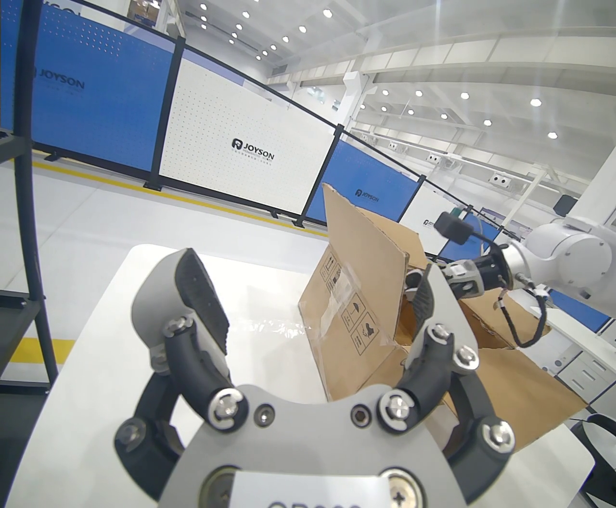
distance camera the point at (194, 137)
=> 1.90m.
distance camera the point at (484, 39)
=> 4.50m.
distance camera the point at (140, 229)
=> 1.44m.
